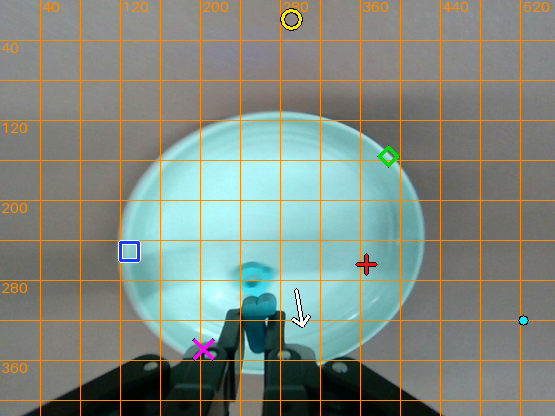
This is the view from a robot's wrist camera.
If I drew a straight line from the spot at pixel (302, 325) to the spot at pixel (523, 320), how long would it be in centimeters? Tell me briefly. Estimated: 20.7 cm.
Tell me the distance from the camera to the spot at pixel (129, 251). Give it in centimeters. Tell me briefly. About 21.0 cm.
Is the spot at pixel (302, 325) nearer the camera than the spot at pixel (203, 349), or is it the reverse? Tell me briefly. It's the spot at pixel (203, 349).
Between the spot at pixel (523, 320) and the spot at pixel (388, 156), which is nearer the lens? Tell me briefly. Looks like the spot at pixel (388, 156).
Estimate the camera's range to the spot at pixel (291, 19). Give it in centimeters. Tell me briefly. Around 19.0 cm.
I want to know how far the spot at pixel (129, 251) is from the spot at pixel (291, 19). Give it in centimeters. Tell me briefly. About 17.0 cm, straight-line.
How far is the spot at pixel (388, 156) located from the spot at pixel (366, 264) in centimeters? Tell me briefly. It comes to 9.3 cm.
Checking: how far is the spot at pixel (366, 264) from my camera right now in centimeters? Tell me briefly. Looks like 25.3 cm.
